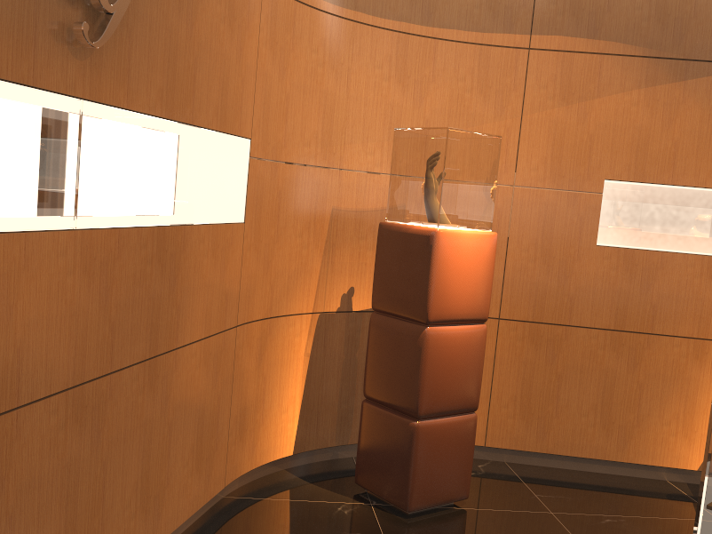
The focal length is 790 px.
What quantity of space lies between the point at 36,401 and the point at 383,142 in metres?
2.85

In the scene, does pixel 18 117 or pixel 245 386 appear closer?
pixel 18 117

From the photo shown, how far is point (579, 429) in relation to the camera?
5.03 m

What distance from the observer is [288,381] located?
4437mm

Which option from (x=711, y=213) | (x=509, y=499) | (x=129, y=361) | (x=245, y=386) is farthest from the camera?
(x=711, y=213)

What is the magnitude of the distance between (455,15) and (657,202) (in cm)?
167

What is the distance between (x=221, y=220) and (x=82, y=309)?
113cm

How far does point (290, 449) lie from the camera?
14.8 ft

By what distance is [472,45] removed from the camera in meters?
4.82

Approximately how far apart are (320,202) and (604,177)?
178 cm

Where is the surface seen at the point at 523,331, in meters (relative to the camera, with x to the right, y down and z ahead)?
(1.05, 0.41, 5.00)

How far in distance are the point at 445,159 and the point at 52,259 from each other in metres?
2.14

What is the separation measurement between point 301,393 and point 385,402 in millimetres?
587

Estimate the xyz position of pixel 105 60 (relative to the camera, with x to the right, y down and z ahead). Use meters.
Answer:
(-0.80, -0.66, 2.49)

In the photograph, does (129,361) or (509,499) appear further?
(509,499)

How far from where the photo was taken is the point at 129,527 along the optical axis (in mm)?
2994

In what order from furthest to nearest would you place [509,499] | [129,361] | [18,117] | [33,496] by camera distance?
[509,499], [129,361], [33,496], [18,117]

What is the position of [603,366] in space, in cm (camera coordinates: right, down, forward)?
(154, 62, 499)

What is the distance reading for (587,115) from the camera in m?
4.86

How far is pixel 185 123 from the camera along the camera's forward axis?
310cm

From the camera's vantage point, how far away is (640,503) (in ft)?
15.2

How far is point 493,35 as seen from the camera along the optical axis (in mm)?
4831

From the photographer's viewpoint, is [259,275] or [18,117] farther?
[259,275]
